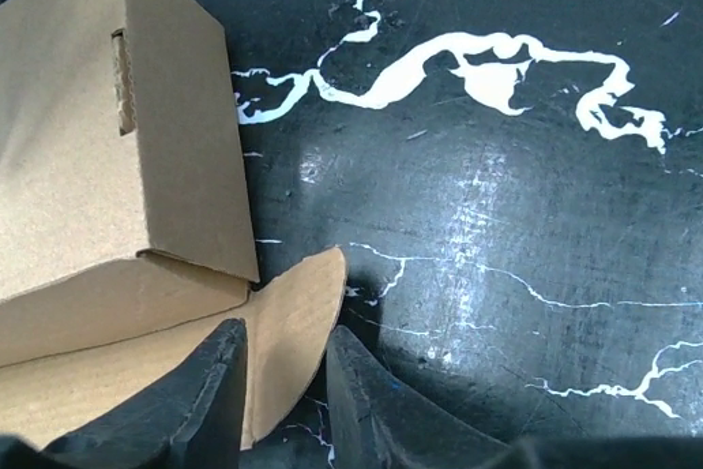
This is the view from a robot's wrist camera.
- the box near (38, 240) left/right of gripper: left
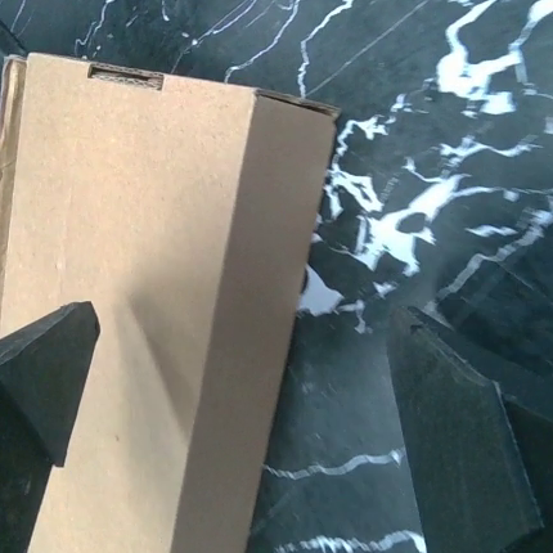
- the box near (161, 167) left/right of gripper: left
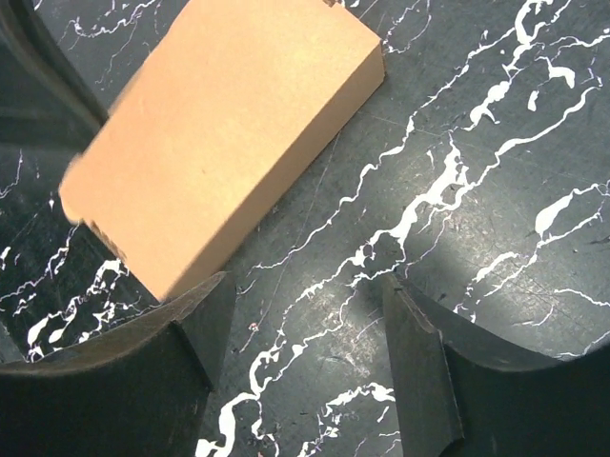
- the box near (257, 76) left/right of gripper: left
